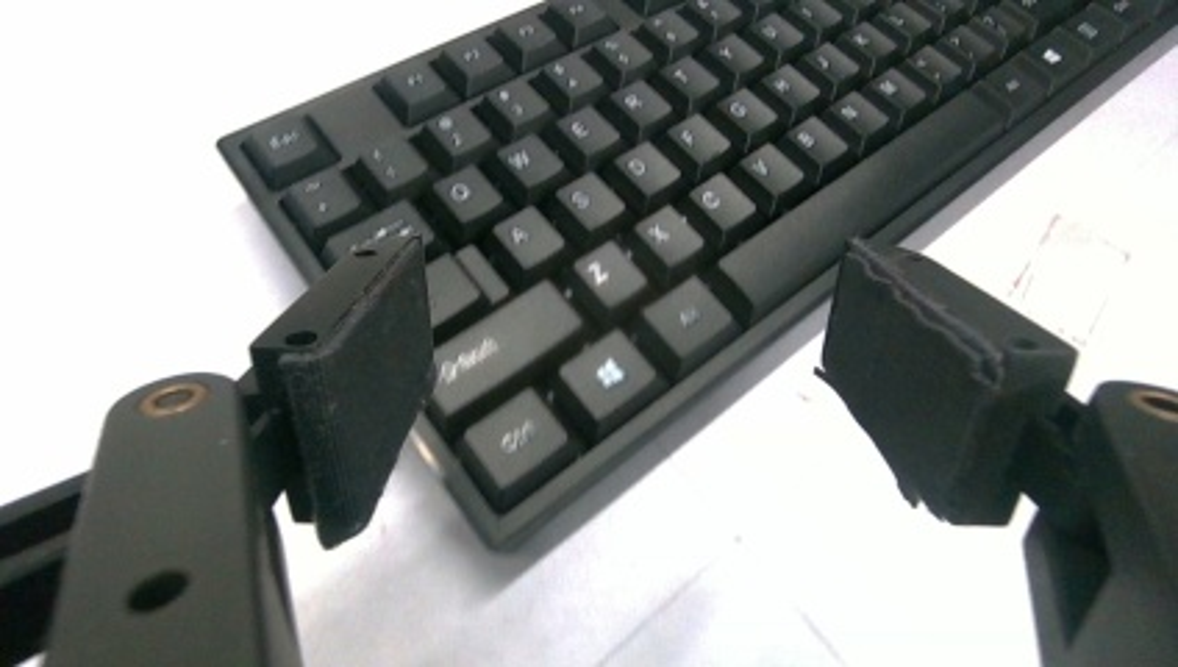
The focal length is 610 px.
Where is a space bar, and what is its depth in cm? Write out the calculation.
Position in the image: (779, 259)
Opposite edges: (839, 180), (877, 228)
Apparent size = √((877 − 839)² + (228 − 180)²) = 61 px
Real size ≈ 1.6 cm
Distance from the camera = focal length × real size / apparent size = 610 × 1.6 / 61 = 16.0 cm
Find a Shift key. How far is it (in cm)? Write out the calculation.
Position in the image: (493, 357)
Opposite edges: (475, 325), (518, 387)
Apparent size = √((518 − 475)² + (387 − 325)²) = 75 px
Real size ≈ 1.7 cm
Distance from the camera = focal length × real size / apparent size = 610 × 1.7 / 75 = 13.8 cm
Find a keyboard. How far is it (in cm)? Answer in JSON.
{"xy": [632, 157], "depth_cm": 15.8}
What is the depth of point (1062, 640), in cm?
6.3
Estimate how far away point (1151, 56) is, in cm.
22.8
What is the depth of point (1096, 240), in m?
0.186
